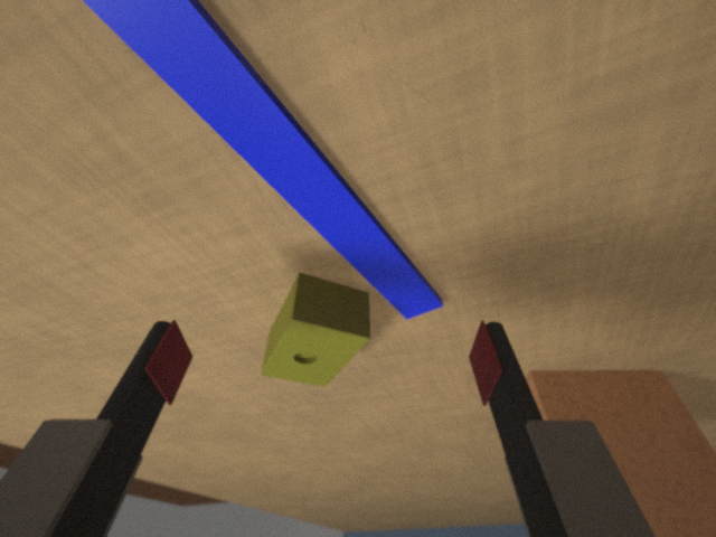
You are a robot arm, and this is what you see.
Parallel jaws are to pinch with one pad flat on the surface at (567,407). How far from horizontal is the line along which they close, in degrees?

0°

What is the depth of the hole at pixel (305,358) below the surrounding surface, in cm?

0.4cm

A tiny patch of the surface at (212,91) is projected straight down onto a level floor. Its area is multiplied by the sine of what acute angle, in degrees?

90°

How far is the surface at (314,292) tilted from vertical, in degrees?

0°

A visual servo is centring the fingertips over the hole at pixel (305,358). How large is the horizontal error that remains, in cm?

5.6cm

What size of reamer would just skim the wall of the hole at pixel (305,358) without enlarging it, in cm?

1.2cm

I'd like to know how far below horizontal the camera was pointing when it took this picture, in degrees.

43°

